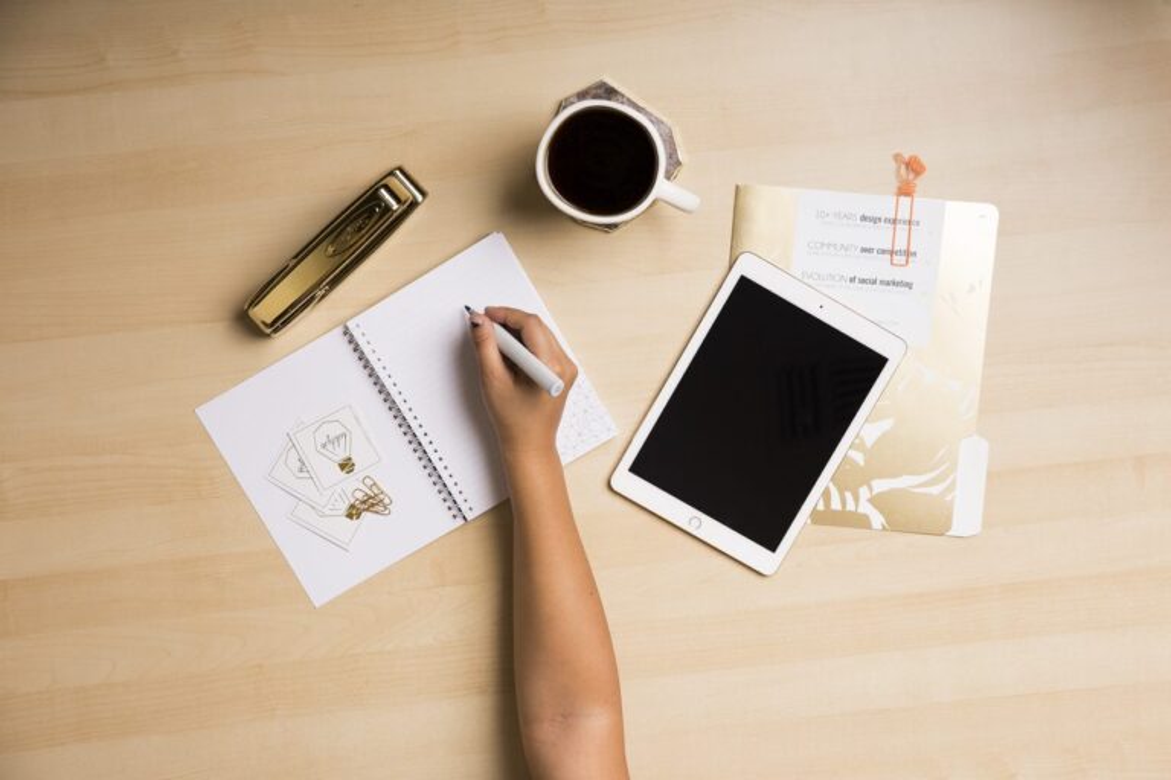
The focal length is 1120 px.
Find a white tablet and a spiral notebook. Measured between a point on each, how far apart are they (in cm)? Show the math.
White tablet: pixel (757, 415), depth ≈ 98.6 cm
Spiral notebook: pixel (389, 422), depth ≈ 97.8 cm
Gap across the image ≈ 32.2 cm
Depth gap = 98.6 - 97.8 = 0.8 cm
Distance = √(gap across the image² + depth gap²) = √(32.2² + 0.8²) = 32.2 cm
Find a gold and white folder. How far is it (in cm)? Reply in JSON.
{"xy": [933, 325], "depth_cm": 99.1}
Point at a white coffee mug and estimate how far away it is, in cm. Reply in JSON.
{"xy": [651, 195], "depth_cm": 90.3}
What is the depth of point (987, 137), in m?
0.99
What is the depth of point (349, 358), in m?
0.98
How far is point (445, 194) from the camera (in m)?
0.97
